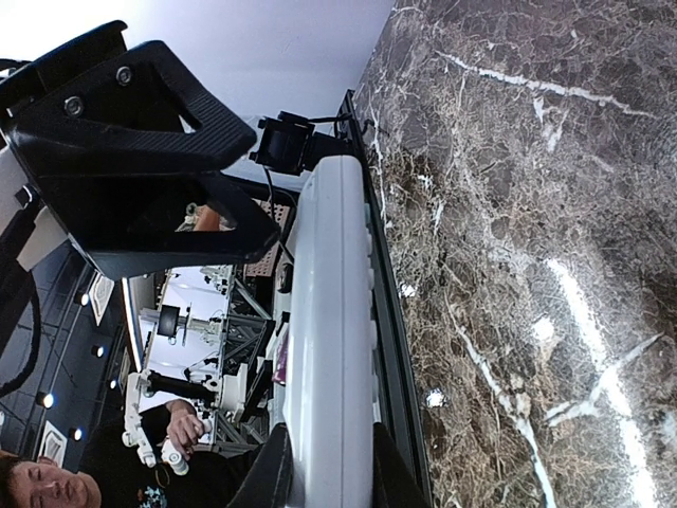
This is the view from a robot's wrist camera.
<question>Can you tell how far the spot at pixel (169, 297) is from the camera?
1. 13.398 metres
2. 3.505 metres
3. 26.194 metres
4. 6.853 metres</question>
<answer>2.</answer>
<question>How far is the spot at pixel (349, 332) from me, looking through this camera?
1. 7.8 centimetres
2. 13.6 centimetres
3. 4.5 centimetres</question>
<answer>1.</answer>
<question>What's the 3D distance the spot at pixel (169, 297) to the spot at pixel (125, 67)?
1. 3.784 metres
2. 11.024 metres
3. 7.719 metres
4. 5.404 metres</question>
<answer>1.</answer>
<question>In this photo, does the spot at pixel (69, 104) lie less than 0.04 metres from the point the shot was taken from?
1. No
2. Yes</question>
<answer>1.</answer>
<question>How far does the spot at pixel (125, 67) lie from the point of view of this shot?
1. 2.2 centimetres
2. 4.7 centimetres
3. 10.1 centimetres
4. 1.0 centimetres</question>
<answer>3.</answer>
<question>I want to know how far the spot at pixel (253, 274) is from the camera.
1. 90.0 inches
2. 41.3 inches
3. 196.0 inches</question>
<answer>2.</answer>
